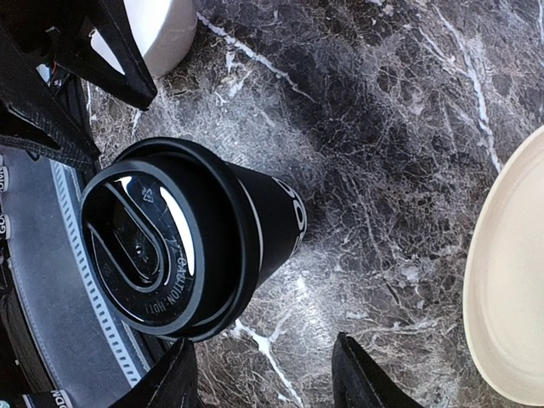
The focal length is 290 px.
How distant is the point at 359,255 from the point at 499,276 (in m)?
0.10

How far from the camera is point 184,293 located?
9.4cm

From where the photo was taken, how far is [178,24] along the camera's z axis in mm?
192

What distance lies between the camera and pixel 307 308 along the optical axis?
0.21m

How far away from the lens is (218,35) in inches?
9.13

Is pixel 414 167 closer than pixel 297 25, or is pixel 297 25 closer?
pixel 414 167

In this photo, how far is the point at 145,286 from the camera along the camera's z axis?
102 millimetres

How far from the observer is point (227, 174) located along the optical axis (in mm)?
101

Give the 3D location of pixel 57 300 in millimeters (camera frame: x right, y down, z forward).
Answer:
(-352, 164, 392)

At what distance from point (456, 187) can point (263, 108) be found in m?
0.15

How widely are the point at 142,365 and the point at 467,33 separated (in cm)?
45.7

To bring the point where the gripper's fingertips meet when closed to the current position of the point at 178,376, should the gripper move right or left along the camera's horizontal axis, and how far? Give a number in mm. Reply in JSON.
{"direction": "left", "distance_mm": 26}

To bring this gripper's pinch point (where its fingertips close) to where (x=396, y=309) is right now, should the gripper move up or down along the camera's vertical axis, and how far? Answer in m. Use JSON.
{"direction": "down", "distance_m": 0.021}

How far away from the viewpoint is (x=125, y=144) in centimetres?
28.9

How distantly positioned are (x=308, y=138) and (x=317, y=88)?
0.124 feet

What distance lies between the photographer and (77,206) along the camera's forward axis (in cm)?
33.7

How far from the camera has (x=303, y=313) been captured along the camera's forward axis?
210 mm

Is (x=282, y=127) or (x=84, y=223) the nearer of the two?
(x=84, y=223)

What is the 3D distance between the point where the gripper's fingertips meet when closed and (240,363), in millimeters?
173

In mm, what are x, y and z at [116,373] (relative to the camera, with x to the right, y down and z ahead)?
(-210, 239, 329)

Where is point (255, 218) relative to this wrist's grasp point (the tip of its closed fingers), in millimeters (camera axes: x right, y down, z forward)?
(-3, -47, 10)

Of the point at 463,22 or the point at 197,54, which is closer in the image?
the point at 463,22

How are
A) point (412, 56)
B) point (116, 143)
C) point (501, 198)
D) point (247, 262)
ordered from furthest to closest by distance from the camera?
point (116, 143) → point (412, 56) → point (501, 198) → point (247, 262)

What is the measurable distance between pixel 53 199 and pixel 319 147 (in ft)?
1.35

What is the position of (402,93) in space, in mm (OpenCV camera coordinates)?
(93, -74, 171)

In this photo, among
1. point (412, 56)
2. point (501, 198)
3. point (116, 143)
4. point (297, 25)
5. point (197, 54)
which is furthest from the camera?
point (116, 143)

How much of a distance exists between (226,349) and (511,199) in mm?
256
